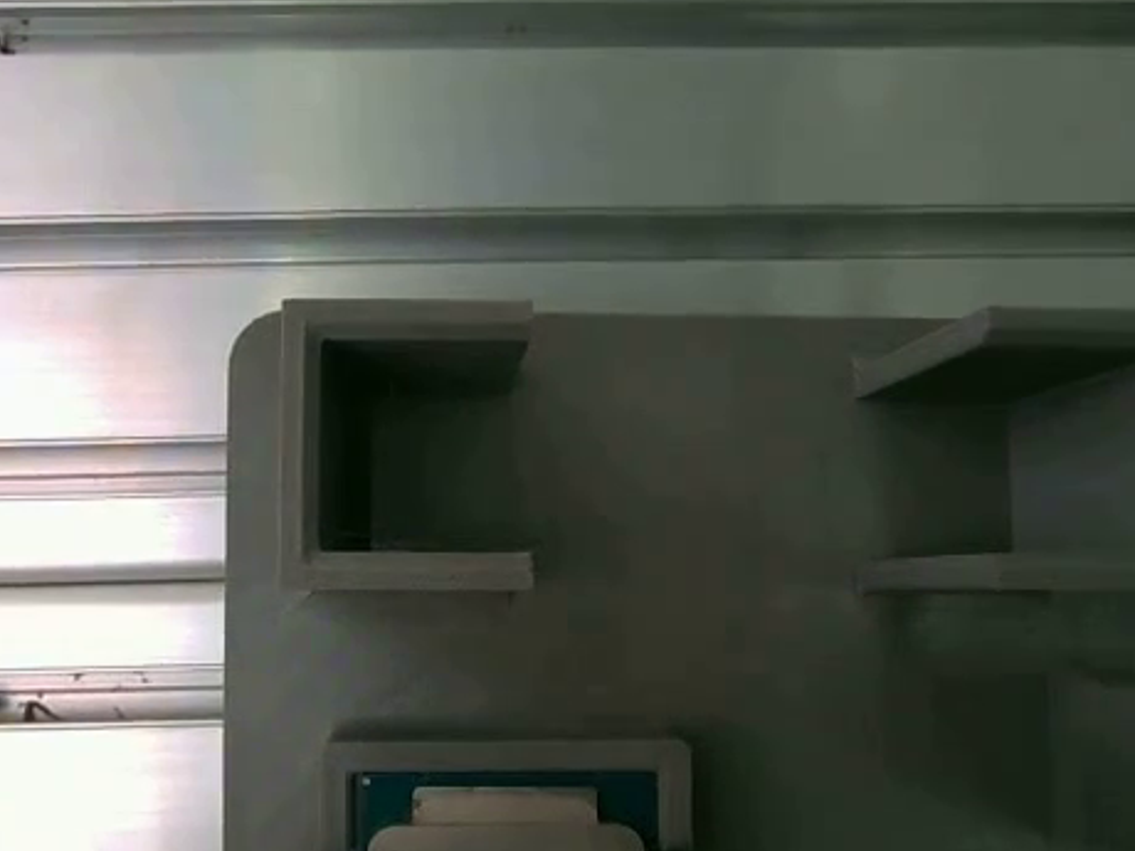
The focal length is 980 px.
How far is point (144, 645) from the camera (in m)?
0.171
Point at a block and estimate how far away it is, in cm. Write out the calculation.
Pixel: (1086, 447)
Edge pixels: (1042, 312), (1042, 590)
Span in the image = 590 - 312 = 278 px
Actual span: about 3.8 cm
Distance = focal length * actual span / span in the image = 980 * 3.8 / 278 = 13.4 cm
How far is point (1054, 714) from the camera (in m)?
0.167
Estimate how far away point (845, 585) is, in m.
0.167
